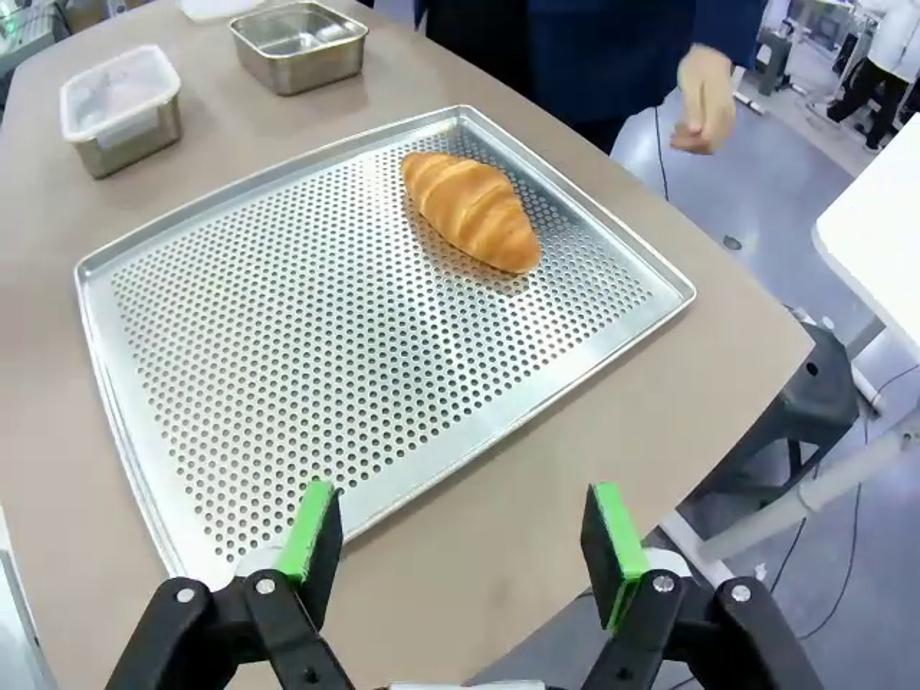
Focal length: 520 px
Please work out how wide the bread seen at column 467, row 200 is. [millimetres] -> 66 millimetres
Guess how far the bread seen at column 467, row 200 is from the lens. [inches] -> 14.2 inches
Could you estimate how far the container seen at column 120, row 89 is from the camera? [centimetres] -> 48.1 centimetres
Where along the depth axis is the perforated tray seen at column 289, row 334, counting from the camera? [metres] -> 0.334 metres
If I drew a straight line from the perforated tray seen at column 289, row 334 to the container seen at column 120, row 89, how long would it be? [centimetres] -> 45.9 centimetres
